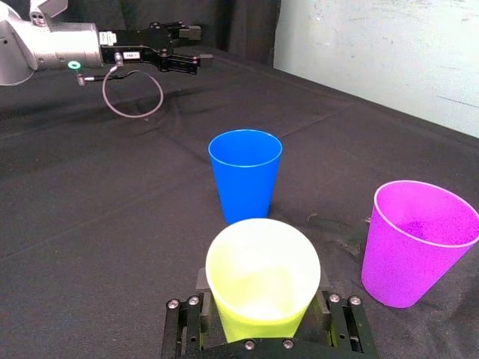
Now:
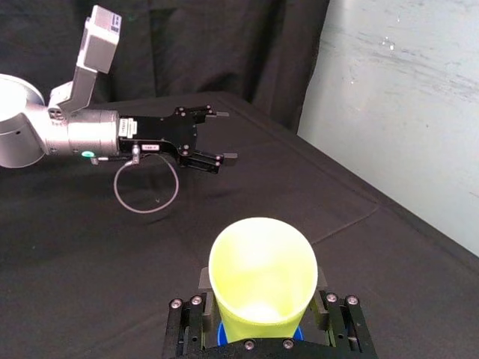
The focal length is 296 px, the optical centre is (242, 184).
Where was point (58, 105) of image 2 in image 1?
[38, 7]
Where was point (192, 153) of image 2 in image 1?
[171, 55]
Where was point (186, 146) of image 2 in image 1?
[164, 50]
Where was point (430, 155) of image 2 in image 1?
[398, 71]
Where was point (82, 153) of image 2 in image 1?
[69, 64]
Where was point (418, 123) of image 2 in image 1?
[383, 42]
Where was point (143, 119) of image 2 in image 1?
[121, 31]
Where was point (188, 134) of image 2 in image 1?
[165, 41]
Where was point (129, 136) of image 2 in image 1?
[110, 44]
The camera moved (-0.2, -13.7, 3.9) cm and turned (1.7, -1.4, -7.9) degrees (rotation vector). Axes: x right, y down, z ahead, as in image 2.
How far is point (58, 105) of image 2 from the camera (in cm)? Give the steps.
Match in image 1: (38, 7)
Lens distortion: small
Corrected for the turn = (38, 7) rotated by (-1.7, 1.4, 7.9) degrees = (77, -4)
Shift in y = -4 - 105 = -109 px
Pixels from centre = -4 - 184 = -188 px
Depth = (focal length · move down - pixels from centre · move ahead) / shift = (296 · (-13.7) - (-188) · 3.9) / (-109) = (-4055.2 - (-733.2)) / (-109) = -3322 / (-109) = 30.5 cm
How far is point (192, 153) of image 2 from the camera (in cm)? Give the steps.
Match in image 1: (171, 55)
Lens distortion: small
Corrected for the turn = (171, 55) rotated by (-1.7, 1.4, 7.9) degrees = (197, 58)
Shift in y = 58 - 153 = -95 px
Pixels from centre = 58 - 184 = -126 px
Depth = (focal length · move down - pixels from centre · move ahead) / shift = (296 · (-13.7) - (-126) · 3.9) / (-95) = (-4055.2 - (-491.4)) / (-95) = -3563.8 / (-95) = 37.5 cm
